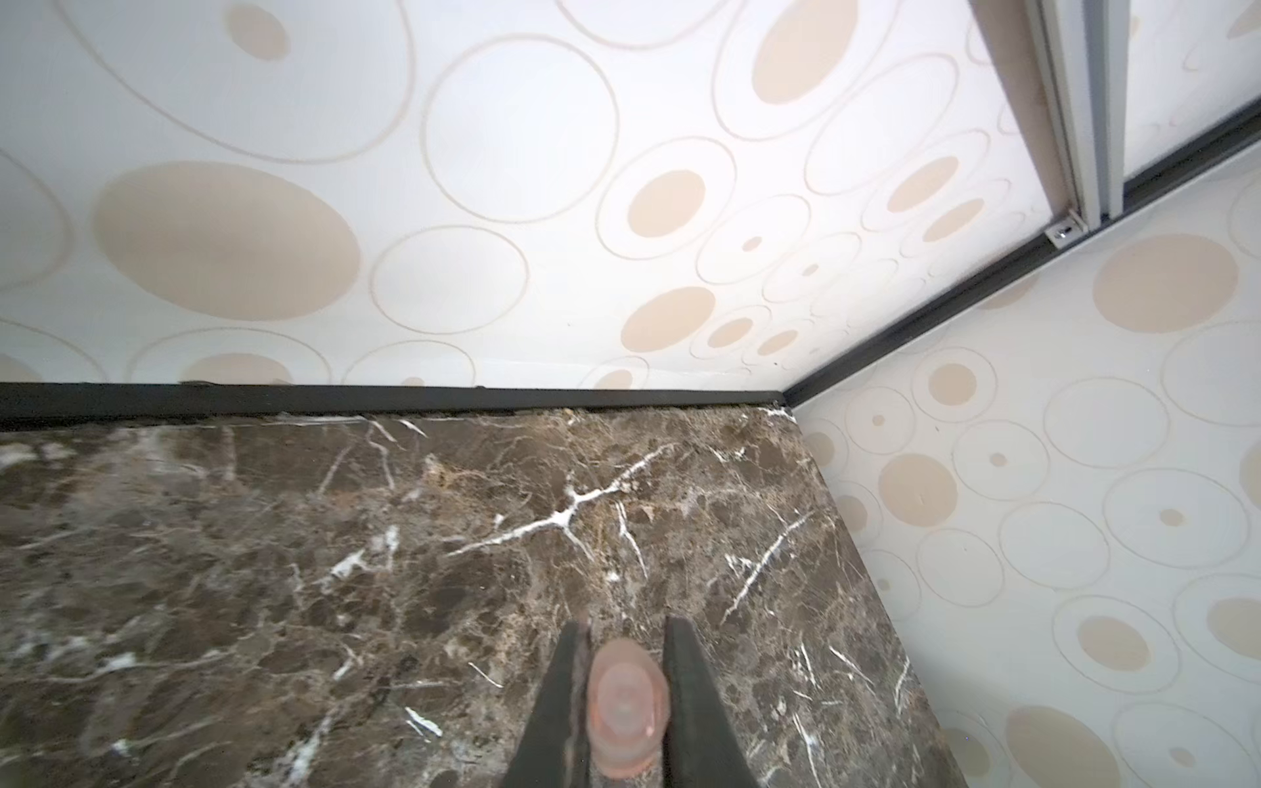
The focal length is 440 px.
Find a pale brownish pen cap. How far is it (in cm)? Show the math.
Location: (628, 693)
Edges: (588, 708), (668, 708)
Size in pixels = 668 − 588 = 80 px
True size ≈ 1.3 cm
Distance from the camera = focal length × true size ÷ size in pixels = 440 × 1.3 ÷ 80 = 7.2 cm
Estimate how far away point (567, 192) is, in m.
0.27
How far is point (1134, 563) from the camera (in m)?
0.52
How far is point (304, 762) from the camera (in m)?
0.23
